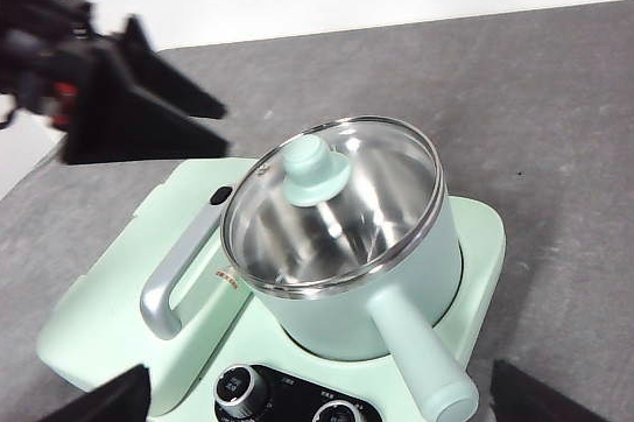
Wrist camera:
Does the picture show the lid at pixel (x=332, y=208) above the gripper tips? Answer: Yep.
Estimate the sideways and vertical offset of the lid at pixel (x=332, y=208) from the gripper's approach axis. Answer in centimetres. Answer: Right 0.7 centimeters / down 2.0 centimeters.
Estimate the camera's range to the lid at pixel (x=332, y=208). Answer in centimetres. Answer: 32.9 centimeters.
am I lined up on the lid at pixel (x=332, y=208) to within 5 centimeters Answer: Yep.
